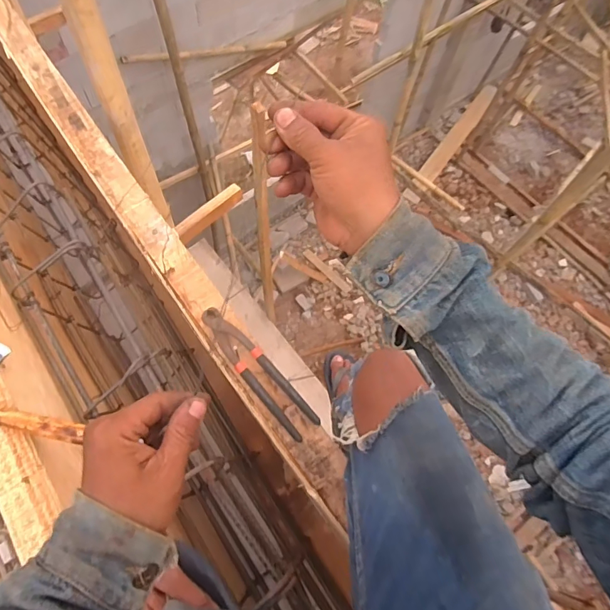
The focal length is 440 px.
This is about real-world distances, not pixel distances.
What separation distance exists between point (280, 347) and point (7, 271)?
78.94 inches

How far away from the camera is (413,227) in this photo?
29.0cm

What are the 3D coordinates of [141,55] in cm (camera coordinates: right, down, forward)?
(-94.7, -144.8, 238.9)

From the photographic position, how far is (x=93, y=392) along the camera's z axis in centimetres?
78.7

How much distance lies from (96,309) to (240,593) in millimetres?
753

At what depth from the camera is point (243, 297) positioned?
2.691m

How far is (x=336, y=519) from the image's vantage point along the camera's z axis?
0.548 meters

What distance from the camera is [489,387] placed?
30.7 cm

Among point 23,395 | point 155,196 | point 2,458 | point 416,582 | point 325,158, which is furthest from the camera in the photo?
point 155,196

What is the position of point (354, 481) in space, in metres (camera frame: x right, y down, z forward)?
(0.055, 0.203, 0.525)

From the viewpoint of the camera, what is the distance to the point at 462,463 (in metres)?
0.486

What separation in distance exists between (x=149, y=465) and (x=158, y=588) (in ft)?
0.972

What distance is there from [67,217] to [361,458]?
1122 mm

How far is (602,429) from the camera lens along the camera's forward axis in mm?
298

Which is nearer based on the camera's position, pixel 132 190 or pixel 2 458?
pixel 2 458

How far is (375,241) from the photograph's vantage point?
0.950ft

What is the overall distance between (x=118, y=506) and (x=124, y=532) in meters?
0.015

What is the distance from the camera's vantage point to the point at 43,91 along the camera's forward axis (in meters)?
0.758

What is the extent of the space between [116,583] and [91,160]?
0.674m

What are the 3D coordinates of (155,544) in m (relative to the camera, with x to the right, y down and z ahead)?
(-0.093, 0.146, 0.267)

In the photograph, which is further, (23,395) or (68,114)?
(68,114)

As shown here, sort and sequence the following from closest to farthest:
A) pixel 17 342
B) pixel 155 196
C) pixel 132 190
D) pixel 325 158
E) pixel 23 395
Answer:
1. pixel 325 158
2. pixel 23 395
3. pixel 17 342
4. pixel 132 190
5. pixel 155 196

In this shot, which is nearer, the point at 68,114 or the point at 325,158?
the point at 325,158
